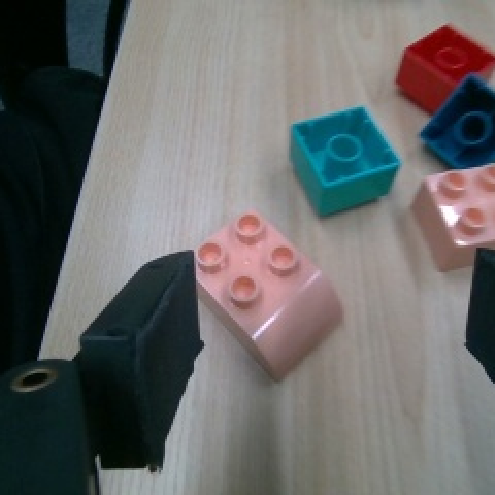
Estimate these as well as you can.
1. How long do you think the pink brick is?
5.0 centimeters
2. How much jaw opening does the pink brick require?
3.2 centimeters
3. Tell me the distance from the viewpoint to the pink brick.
14.0 centimeters
